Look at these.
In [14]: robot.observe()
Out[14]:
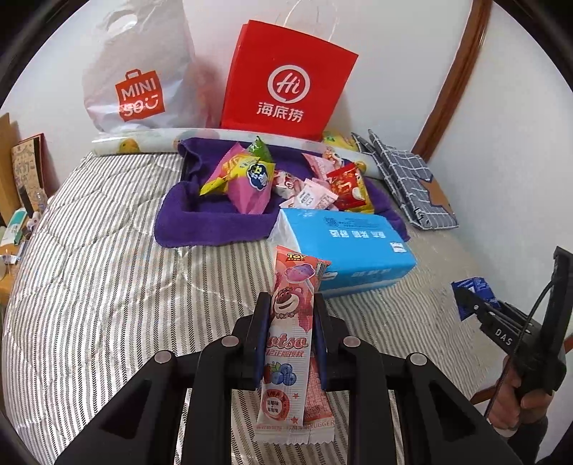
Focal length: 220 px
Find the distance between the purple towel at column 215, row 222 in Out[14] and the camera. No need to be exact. 21 cm
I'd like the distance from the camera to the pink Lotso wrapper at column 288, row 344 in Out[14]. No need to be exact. 9 cm
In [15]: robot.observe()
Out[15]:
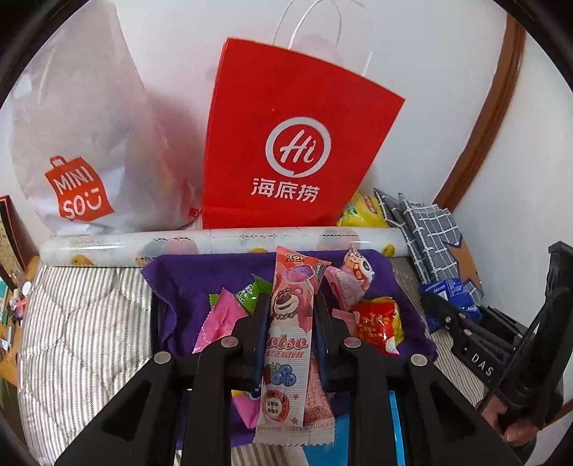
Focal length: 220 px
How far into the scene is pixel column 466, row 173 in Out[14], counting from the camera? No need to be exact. 53 cm
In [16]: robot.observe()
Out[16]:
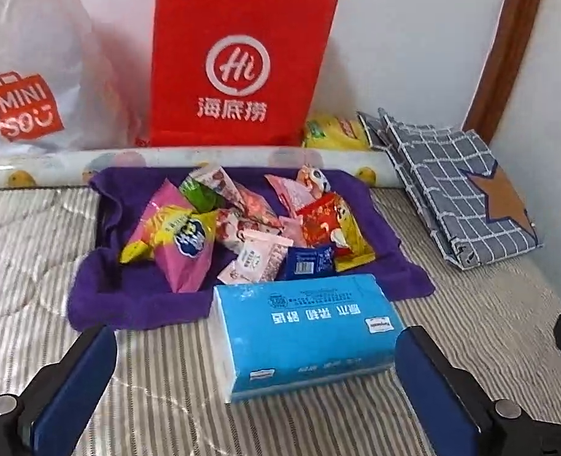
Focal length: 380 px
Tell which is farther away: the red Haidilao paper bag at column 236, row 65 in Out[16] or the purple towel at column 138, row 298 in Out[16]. the red Haidilao paper bag
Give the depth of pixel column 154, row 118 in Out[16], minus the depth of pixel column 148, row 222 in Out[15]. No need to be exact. 25 cm
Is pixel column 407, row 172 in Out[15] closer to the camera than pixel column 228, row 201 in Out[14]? no
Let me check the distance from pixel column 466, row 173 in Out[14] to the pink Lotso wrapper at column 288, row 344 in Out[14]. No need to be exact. 78 cm
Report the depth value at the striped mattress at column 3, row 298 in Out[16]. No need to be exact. 30 cm
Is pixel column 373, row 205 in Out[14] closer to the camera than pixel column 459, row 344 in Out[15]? no
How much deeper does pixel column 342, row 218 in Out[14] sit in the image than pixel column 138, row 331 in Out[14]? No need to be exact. 9 cm
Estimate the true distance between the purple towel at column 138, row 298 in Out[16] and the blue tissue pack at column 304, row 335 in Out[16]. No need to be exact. 14 cm
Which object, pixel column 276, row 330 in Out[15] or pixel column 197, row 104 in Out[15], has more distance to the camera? pixel column 197, row 104 in Out[15]
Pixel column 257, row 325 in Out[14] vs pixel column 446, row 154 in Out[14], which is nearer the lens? pixel column 257, row 325 in Out[14]
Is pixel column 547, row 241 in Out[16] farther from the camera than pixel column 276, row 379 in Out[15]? yes
